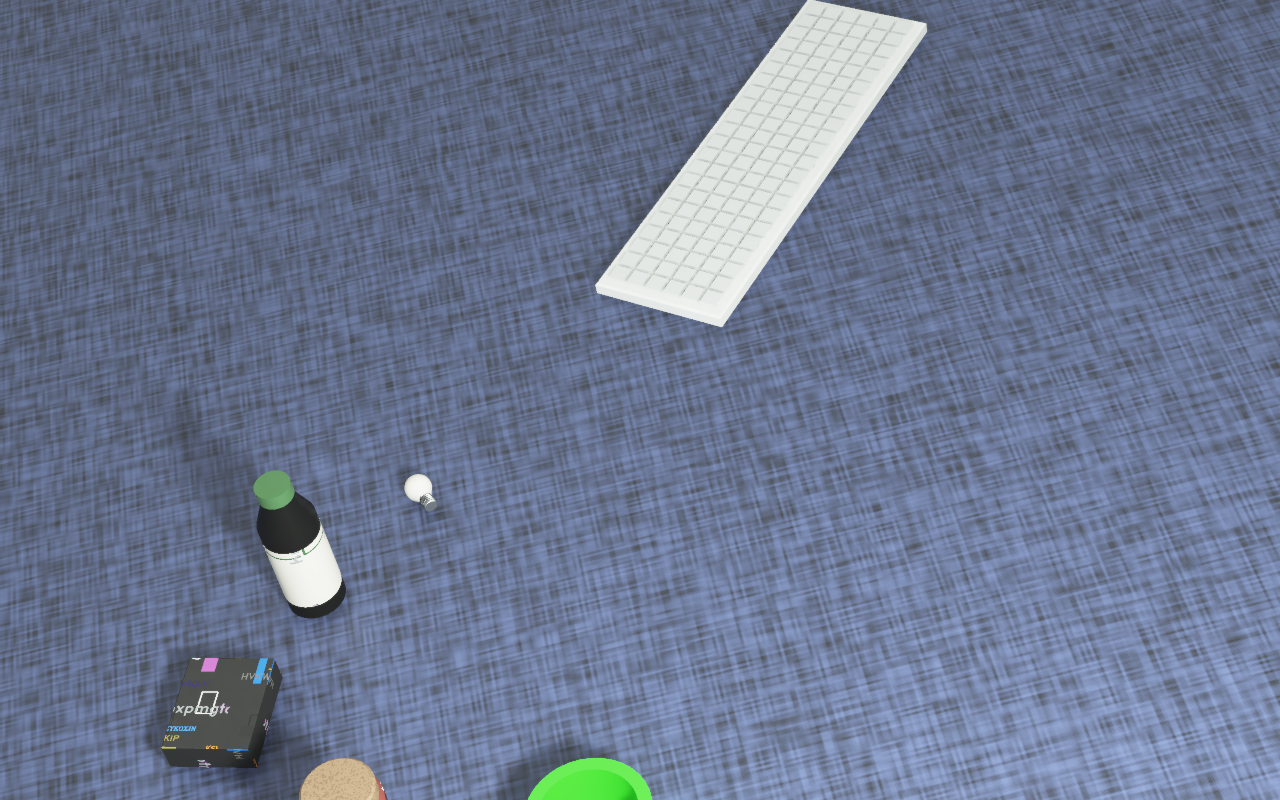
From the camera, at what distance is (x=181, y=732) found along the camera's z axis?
198.2cm

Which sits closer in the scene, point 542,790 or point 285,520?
point 542,790

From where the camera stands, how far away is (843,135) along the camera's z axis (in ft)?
7.748

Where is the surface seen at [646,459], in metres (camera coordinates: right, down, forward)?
(0.006, 0.051, 2.137)

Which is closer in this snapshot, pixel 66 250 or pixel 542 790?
pixel 542 790

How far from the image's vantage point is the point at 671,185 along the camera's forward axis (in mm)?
2353

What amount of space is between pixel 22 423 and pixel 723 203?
2.213 feet

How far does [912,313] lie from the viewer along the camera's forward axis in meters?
2.204

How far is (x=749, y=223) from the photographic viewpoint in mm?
2295

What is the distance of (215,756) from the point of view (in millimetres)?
1973

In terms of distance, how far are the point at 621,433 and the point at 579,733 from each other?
316 millimetres

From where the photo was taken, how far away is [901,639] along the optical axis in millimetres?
1960

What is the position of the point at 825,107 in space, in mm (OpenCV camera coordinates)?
(177, -279, 2389)

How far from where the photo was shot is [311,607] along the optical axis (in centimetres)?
206.6

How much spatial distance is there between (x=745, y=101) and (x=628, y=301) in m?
0.269

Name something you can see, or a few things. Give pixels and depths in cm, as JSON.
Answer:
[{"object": "box", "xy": [222, 712], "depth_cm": 198.9}, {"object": "bulb", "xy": [420, 491], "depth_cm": 212.9}]

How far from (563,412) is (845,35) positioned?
1.739 feet

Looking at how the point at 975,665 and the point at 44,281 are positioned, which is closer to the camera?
the point at 975,665
